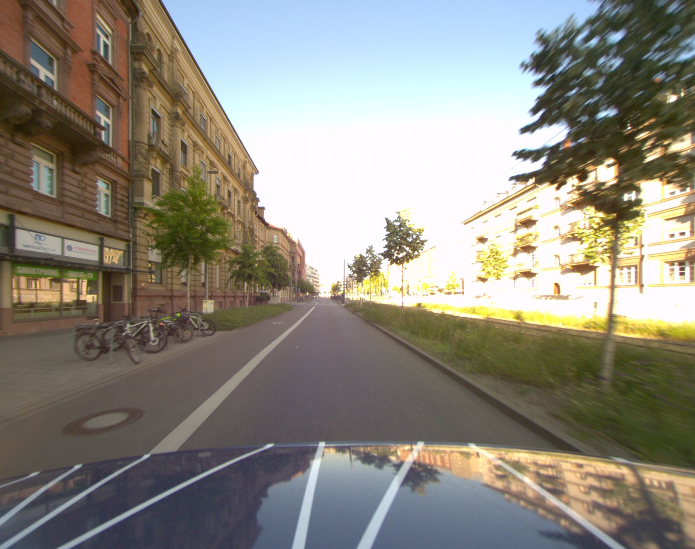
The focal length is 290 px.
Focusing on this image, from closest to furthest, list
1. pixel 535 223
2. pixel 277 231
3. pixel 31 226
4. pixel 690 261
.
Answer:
pixel 31 226, pixel 690 261, pixel 535 223, pixel 277 231

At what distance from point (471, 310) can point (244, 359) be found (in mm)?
21729

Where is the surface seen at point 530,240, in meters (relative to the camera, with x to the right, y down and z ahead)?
(21.81, -3.94, 37.92)

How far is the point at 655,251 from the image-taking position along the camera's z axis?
24.8 m

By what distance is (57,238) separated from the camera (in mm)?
10699

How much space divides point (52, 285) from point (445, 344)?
16029 millimetres

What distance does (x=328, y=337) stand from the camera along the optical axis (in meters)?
11.1

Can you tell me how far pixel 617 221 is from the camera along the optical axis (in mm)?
3960

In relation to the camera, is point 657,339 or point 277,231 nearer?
point 657,339

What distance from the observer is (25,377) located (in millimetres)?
5032

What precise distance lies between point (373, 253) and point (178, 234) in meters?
15.0

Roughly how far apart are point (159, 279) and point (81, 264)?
667 centimetres

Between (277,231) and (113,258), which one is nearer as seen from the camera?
(113,258)

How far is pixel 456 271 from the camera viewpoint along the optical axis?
80.5 meters

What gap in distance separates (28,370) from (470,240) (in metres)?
57.3

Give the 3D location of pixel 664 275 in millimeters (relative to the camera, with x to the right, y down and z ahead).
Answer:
(23558, 231, 24194)

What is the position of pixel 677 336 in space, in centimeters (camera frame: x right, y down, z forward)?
(1091, 213, 1064)

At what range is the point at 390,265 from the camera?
14.1 metres

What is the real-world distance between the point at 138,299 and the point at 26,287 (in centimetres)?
447

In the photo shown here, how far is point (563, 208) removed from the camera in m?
33.9

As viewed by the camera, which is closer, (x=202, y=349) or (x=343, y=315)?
(x=202, y=349)

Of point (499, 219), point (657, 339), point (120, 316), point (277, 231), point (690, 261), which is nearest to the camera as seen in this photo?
point (657, 339)

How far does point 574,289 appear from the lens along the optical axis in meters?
31.8
